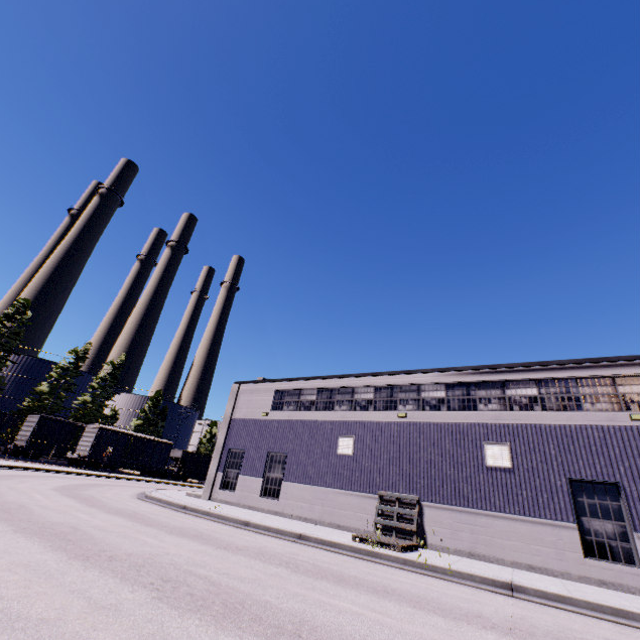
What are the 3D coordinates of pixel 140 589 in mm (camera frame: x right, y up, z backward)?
(-2758, -4152, -4945)

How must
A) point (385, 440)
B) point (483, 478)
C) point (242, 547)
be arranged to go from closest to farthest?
point (242, 547) < point (483, 478) < point (385, 440)

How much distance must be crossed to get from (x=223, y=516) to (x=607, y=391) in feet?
55.2

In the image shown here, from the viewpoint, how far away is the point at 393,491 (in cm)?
1523

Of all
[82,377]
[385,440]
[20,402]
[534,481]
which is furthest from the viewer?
[82,377]

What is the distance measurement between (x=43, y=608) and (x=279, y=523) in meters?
12.0

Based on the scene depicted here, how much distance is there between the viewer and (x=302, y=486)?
17.8 meters

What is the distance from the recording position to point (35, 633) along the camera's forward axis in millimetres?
3306

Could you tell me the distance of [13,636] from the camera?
10.5ft

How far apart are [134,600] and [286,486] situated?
48.8 feet

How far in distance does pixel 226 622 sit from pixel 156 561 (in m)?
3.18

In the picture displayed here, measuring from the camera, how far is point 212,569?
21.6ft

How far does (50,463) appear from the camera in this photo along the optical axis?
3511cm

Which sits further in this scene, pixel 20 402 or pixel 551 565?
pixel 20 402

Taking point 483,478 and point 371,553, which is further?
point 483,478

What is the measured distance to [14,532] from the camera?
6.99 m

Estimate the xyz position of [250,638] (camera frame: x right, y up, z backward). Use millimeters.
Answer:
(-851, -3907, -3935)

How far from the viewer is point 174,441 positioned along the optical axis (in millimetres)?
64847

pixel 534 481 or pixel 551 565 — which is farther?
pixel 534 481

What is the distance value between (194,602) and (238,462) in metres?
17.5

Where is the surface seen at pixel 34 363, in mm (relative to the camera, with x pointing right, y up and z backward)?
(-42261, -6577, -47700)

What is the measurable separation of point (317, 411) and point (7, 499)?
1358 cm

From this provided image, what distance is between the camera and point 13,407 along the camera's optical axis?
147 feet
